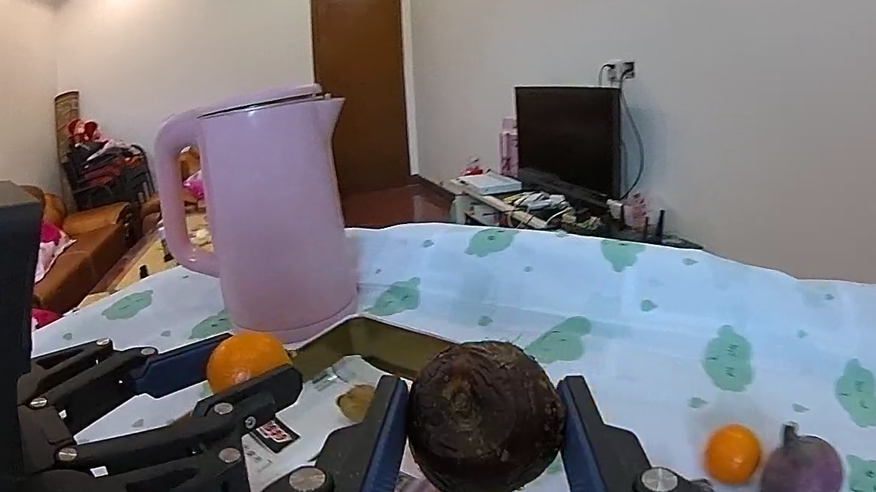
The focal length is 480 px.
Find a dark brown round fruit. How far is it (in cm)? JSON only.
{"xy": [483, 405], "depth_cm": 10.6}
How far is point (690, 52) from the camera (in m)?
1.404
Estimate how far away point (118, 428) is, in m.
0.276
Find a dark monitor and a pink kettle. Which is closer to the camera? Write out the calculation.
Dark monitor: at (565, 126), depth ≈ 196.8 cm
Pink kettle: at (281, 262), depth ≈ 39.6 cm
Comparison: 39.6 < 196.8
Closer to the camera: pink kettle
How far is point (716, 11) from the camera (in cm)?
124.9
